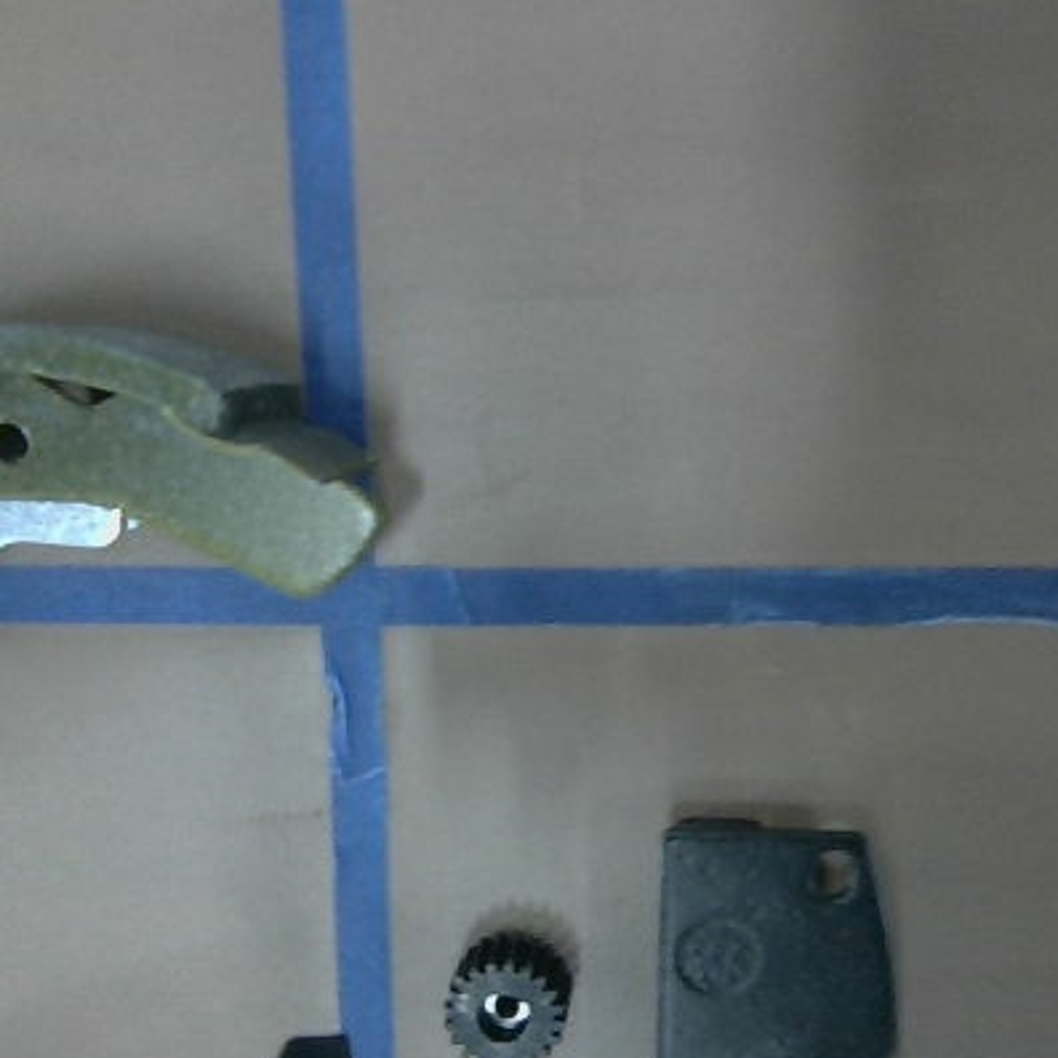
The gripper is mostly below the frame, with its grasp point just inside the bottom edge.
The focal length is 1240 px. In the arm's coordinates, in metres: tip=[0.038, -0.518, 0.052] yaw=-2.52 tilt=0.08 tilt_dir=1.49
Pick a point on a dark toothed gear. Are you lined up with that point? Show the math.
Dark toothed gear: pixel (507, 995)
Going straight down, the gripper lands at: (715, 905)
Offset right in the picture ≈ -0.037 m
Offset up in the picture ≈ -0.018 m
Picture right, in the arm's axes = (cos(yaw), sin(yaw)) = (cos(-2.52), sin(-2.52)) = (-0.813, -0.582)
Picture up, in the arm's axes = (-sin(yaw), cos(yaw)) = (0.582, -0.813)
Move = offset right · picture right + offset up · picture up = -0.037 · (-0.813, -0.582) + (-0.018) · (0.582, -0.813) = (0.020, 0.036) m
Target = tip + move = (0.038, -0.518) + (0.020, 0.036) = (0.058, -0.482) m
Distance to move = √(0.020² + 0.036²) = 0.041 m
Lined up (within 0.02 m)? 0.041 ≥ 0.02, so no
